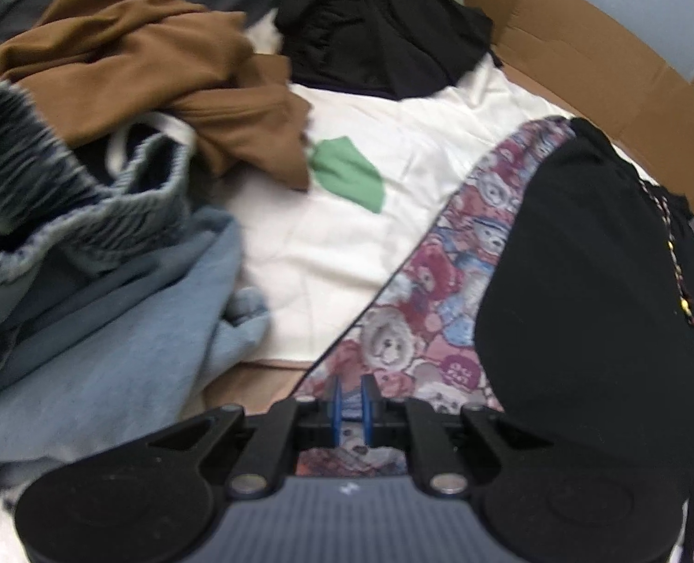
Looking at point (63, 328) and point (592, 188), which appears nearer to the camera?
point (63, 328)

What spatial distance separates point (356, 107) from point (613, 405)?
331mm

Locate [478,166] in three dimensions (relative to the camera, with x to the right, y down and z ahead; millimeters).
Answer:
(116, -104, 278)

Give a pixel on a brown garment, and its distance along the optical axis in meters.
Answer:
(167, 69), 0.166 meters

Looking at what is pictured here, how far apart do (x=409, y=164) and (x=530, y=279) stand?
128mm

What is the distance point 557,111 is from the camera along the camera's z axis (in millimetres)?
397

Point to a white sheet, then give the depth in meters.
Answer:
(329, 234), 0.223 meters

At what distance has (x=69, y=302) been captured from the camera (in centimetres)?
13.7

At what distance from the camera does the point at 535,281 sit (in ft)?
0.767

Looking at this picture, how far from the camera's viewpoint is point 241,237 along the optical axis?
21.4cm

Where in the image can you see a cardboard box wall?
(606,54)

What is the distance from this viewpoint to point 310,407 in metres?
0.100

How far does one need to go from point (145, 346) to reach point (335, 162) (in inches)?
7.10

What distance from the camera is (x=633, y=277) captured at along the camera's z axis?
250mm

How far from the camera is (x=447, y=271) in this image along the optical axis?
22.4 cm

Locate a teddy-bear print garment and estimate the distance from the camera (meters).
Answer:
(412,309), 0.210 meters

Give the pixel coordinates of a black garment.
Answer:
(583, 299)

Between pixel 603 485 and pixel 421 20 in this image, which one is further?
pixel 421 20

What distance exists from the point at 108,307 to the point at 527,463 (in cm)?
18.5

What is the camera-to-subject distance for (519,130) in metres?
0.303

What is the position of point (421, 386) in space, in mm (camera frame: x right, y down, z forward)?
(42, 59, 186)

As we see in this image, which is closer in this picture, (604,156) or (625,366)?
(625,366)
